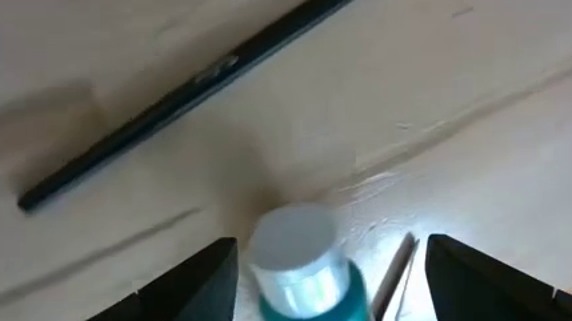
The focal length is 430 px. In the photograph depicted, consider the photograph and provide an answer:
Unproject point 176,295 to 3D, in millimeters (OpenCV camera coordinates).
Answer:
(-18, 23, 73)

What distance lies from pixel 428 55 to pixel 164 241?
9.9 cm

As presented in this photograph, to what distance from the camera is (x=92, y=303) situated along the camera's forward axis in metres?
0.12

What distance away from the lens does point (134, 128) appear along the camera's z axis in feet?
0.34

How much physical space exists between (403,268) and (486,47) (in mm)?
90

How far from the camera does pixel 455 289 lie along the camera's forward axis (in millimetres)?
89

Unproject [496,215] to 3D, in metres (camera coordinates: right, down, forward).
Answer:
(0.096, 0.025, 0.193)

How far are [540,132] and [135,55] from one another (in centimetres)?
16.6

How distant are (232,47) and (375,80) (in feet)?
0.15

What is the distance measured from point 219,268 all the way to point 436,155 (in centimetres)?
10.3

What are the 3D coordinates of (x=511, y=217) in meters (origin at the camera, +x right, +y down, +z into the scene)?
(0.107, 0.027, 0.200)

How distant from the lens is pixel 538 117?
0.585 feet

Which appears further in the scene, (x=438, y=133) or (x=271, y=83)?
(x=438, y=133)

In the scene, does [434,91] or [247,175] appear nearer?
[247,175]

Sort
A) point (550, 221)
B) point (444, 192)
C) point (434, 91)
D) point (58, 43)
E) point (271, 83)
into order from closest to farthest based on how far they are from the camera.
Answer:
point (58, 43), point (271, 83), point (434, 91), point (444, 192), point (550, 221)

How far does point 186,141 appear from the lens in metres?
0.11

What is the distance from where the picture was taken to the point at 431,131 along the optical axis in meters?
0.15

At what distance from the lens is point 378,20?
0.412 ft

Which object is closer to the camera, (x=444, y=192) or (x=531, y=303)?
(x=531, y=303)

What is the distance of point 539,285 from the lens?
75mm

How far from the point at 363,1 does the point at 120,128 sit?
72 mm

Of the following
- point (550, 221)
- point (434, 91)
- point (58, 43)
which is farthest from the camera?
point (550, 221)

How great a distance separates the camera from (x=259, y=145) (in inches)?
4.86
